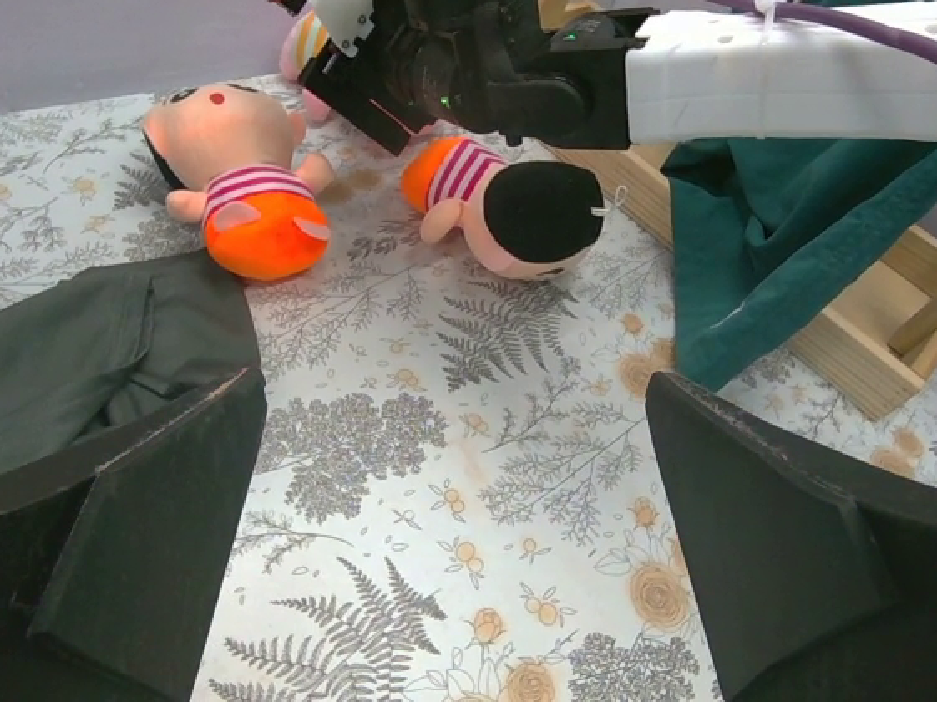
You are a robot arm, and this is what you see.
Prompt: To get the dark grey cloth at (57, 368) over to the doll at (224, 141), would it have to go right or left in the image?
Response: right

Prompt: Judging by the photo, is the striped shirt at (468, 162) more to the left or more to the right than the doll?
Response: right

Prompt: To get to the striped shirt at (468, 162), what vertical direction in the photo does the dark grey cloth at (57, 368) need to move in?
Response: up

Prompt: If the robot picked up the doll, which way would it have to carry it in the image to reach the dark grey cloth at (57, 368), down or up?
Response: down

